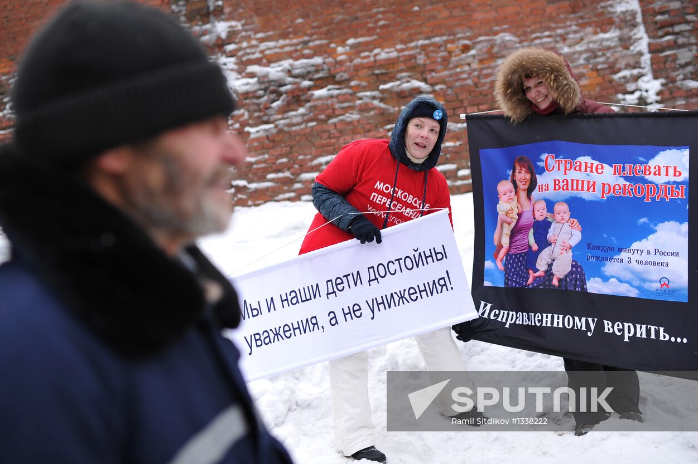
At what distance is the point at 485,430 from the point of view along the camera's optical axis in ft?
12.3

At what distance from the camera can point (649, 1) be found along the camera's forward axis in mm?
6329

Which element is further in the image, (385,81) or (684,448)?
(385,81)

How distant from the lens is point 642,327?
335 cm

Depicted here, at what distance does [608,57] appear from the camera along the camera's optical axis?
254 inches

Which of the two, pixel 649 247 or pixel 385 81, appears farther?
pixel 385 81

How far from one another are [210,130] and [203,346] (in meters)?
0.39

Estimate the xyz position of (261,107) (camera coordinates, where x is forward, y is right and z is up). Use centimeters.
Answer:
(723, -114, 163)

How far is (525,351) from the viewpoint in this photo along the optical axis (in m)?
4.48

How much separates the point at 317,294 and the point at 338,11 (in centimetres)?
467

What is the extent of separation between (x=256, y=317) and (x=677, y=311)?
2601 millimetres

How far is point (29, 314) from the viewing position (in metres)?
0.76

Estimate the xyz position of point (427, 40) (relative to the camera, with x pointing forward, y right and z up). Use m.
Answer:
(6.78, 0.97, 2.36)

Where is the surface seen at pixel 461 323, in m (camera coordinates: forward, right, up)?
(3.79, 0.77, -0.63)

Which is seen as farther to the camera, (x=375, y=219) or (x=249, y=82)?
(x=249, y=82)

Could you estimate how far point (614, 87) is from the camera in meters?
6.47

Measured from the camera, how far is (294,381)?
14.6ft

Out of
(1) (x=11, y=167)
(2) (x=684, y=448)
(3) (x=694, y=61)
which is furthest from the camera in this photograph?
(3) (x=694, y=61)

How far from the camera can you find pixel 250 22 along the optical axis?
284 inches

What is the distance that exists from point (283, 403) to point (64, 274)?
3617 millimetres

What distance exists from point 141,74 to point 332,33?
6511mm

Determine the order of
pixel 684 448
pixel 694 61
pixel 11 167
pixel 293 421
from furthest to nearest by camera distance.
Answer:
pixel 694 61
pixel 293 421
pixel 684 448
pixel 11 167

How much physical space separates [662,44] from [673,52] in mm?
156
